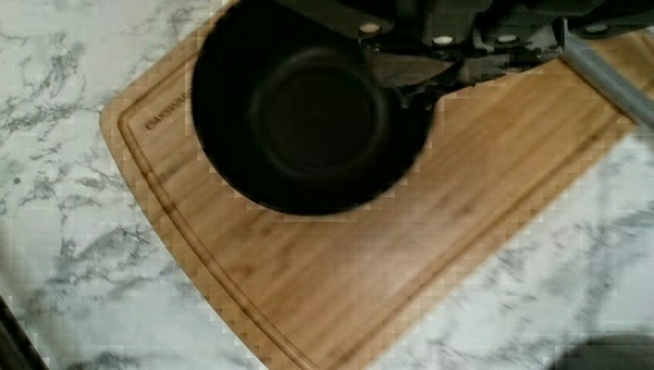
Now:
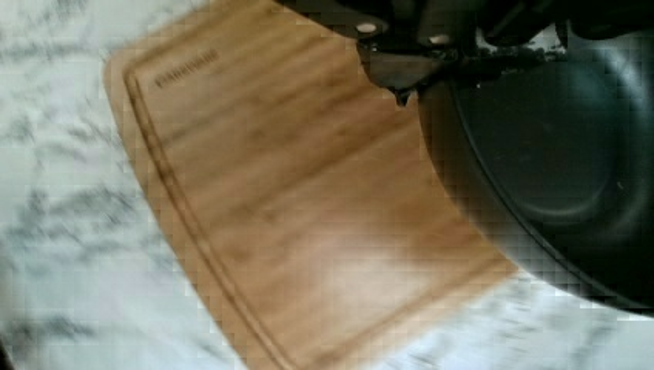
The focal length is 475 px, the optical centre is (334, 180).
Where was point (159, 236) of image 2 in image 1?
[174, 264]
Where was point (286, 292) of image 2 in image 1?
[294, 297]
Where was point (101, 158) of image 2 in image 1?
[113, 202]
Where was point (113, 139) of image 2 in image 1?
[120, 182]
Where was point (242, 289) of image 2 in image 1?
[254, 300]
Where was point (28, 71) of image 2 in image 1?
[39, 136]
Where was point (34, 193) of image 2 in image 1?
[65, 243]
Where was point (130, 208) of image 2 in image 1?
[148, 244]
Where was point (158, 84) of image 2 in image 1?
[146, 126]
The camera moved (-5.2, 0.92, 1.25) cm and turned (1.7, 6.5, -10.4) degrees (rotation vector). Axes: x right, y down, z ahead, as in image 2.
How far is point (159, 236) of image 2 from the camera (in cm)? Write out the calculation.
In image 1: (174, 264)
Lens distortion: small
With the camera's turn undone = (174, 264) rotated by (-1.7, -6.5, 10.4) degrees = (96, 246)
Disparity in x = 96 − 159 = -63 px
Pixels from centre = 96 − 334 = -238 px
Depth = (focal length × move right − pixels from centre × move ahead) ÷ disparity = (475 × (-5.2) − (-238) × 1.25) ÷ (-63) = (-2470 − (-297.5)) ÷ (-63) = -2172.5 ÷ (-63) = 34.5 cm
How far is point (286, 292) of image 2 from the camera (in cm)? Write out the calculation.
In image 1: (294, 297)
Lens distortion: small
With the camera's turn undone = (294, 297) rotated by (-1.7, -6.5, 10.4) degrees = (216, 300)
Disparity in x = 216 − 286 = -70 px
Pixels from centre = 216 − 334 = -118 px
Depth = (focal length × move right − pixels from centre × move ahead) ÷ disparity = (475 × (-5.2) − (-118) × 1.25) ÷ (-70) = (-2470 − (-147.5)) ÷ (-70) = -2322.5 ÷ (-70) = 33.2 cm
